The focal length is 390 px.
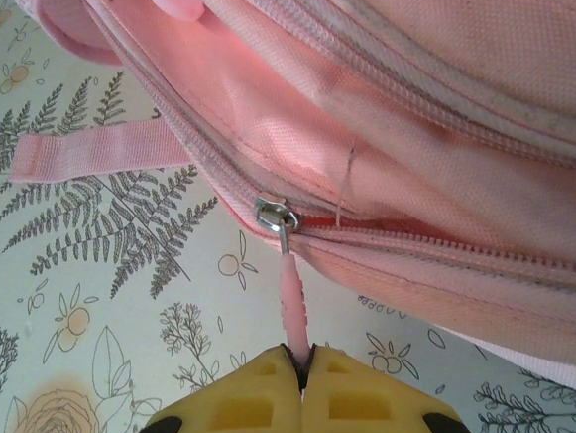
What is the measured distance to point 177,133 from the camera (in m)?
0.118

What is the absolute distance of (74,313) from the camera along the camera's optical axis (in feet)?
0.514

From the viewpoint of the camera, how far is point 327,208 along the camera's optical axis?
0.329ft

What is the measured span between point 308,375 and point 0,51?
0.271m

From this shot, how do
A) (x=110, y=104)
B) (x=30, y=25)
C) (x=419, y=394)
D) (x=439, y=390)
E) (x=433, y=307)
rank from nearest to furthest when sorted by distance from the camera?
(x=419, y=394) < (x=433, y=307) < (x=439, y=390) < (x=110, y=104) < (x=30, y=25)

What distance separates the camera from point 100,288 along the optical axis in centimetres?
15.7

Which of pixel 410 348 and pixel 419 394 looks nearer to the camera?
pixel 419 394

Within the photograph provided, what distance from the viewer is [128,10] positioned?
12.0cm

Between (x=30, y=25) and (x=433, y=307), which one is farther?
(x=30, y=25)

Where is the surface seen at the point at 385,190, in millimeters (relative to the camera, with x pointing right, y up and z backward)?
(23, 6, -91)

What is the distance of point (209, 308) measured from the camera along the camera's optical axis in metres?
0.141

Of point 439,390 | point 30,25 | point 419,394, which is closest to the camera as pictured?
point 419,394

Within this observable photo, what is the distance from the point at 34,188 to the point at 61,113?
0.042 meters

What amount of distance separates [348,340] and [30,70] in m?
0.227

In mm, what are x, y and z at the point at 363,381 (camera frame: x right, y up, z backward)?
(14, -32, -73)

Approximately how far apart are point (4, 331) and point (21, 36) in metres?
0.176

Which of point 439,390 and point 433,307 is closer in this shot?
point 433,307

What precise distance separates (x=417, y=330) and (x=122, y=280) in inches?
4.47

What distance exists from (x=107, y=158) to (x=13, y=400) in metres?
0.106

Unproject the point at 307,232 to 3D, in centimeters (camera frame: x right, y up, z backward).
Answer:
(0.5, -0.4, -10.4)

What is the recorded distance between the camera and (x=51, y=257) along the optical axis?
17.0cm

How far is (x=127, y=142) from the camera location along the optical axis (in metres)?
0.180

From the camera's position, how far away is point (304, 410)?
0.064m
